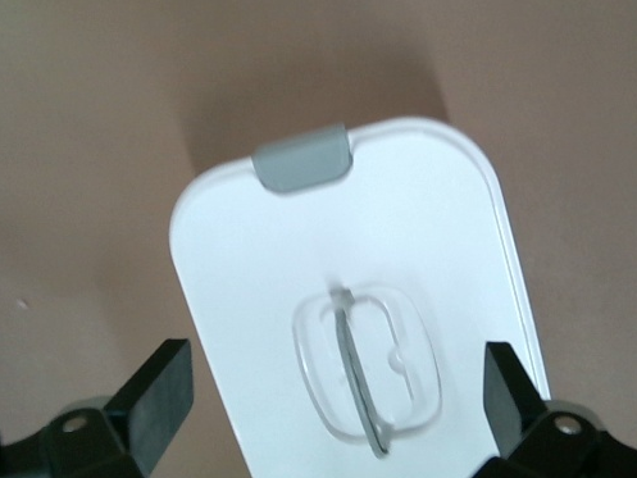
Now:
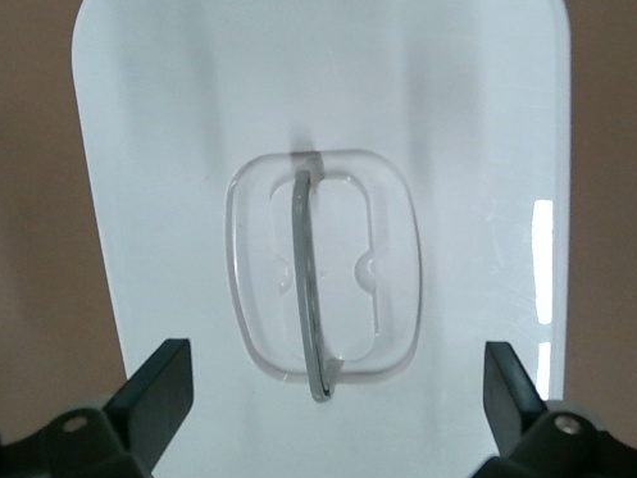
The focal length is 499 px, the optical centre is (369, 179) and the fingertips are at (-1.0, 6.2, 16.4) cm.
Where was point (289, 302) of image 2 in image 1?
[348, 388]
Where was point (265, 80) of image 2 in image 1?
[301, 248]
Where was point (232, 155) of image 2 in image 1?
[288, 299]
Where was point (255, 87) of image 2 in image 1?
[296, 254]
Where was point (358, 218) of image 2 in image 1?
[383, 325]
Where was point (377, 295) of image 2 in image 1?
[407, 374]
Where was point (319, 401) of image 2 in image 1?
[382, 458]
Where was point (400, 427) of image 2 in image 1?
[444, 464]
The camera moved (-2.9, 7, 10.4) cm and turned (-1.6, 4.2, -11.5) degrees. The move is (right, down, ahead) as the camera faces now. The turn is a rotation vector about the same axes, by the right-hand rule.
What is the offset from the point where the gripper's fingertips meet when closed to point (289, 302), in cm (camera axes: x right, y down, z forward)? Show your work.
Match in image 1: (348, 388)
Lens distortion: small
Without the rotation = (348, 388) rotated by (1.6, -4.2, 11.5) degrees = (272, 362)
Parallax in y = 362 - 302 = 60 px
Pixels from centre = 362 - 179 = 183 px
Depth = (focal length * move down - pixels from centre * move ahead) / parallax = (499 * 7 - 183 * 10.4) / 60 = (3493 - 1903.2) / 60 = 1589.8 / 60 = 26.5 cm
Right of the camera = (x - centre x) * depth / focal length = (289 - 369) * 26.5 / 499 = -4.2 cm
Down from the camera = (y - centre y) * depth / focal length = (302 - 179) * 26.5 / 499 = 6.5 cm
Offset = (right, down, depth) - fingertips = (-4.2, 6.5, 26.5) - (-1.0, 6.2, 16.4) = (-3.2, 0.3, 10.1) cm
Between the fingers? no
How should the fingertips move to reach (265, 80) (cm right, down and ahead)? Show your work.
Match in image 1: (301, 248)
Lens distortion: small
Without the rotation = (301, 248) rotated by (1.6, -4.2, 11.5) degrees = (253, 216)
Parallax in y = 216 - 80 = 136 px
Pixels from centre = 216 - 179 = 37 px
Depth = (focal length * move down - pixels from centre * move ahead) / parallax = (499 * 7 - 37 * 10.4) / 136 = (3493 - 384.8) / 136 = 3108.2 / 136 = 22.9 cm
Right of the camera = (x - centre x) * depth / focal length = (265 - 369) * 22.9 / 499 = -4.8 cm
Down from the camera = (y - centre y) * depth / focal length = (80 - 179) * 22.9 / 499 = -4.5 cm
Offset = (right, down, depth) - fingertips = (-4.8, -4.5, 22.9) - (-1.0, 6.2, 16.4) = (-3.8, -10.7, 6.5) cm
Between the fingers? no
